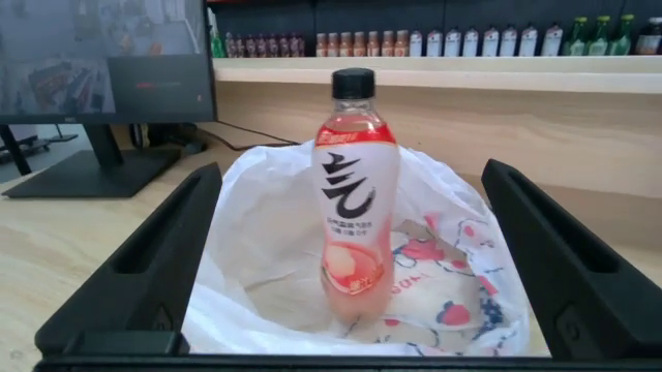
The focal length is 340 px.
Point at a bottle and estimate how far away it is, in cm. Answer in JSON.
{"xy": [355, 164], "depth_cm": 22.3}
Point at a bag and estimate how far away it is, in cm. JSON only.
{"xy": [235, 310], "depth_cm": 24.5}
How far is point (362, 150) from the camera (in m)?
0.221
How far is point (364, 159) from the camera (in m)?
0.223
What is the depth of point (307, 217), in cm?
41.4
